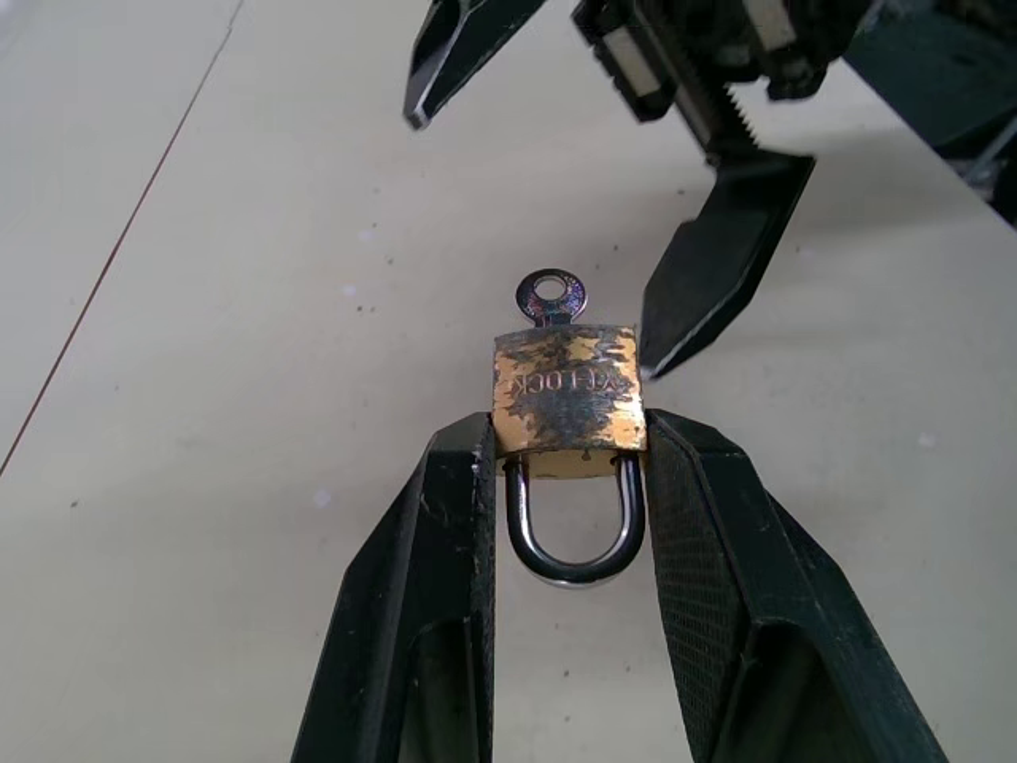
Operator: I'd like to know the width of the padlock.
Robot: 0.9 in, roughly.
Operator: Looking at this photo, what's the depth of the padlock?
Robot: Looks like 3.7 in.
